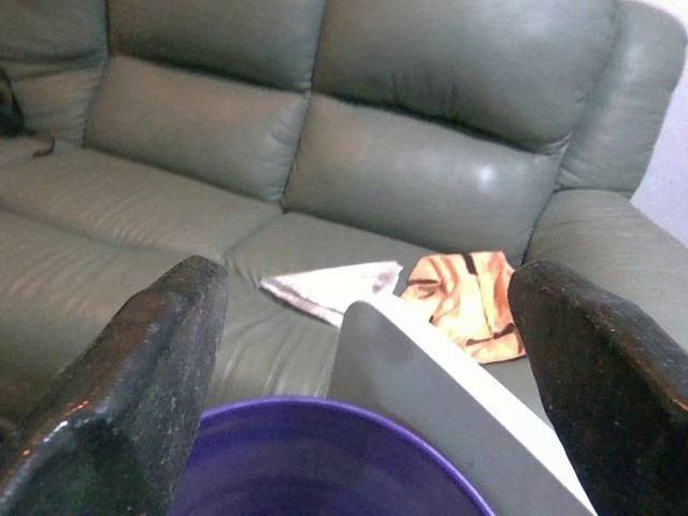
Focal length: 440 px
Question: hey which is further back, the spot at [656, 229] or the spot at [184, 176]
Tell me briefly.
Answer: the spot at [184, 176]

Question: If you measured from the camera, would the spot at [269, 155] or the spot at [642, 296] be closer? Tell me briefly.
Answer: The spot at [642, 296] is the nearer one.

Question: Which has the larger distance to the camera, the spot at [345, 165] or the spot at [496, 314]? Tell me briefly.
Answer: I'd go with the spot at [345, 165].

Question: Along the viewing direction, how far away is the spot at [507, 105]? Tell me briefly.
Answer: I'd estimate 83.2 centimeters.

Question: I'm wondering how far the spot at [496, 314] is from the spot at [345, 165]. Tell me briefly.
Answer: Around 41.4 centimeters.

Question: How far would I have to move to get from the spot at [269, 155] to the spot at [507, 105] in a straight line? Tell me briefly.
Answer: ~49.0 centimeters

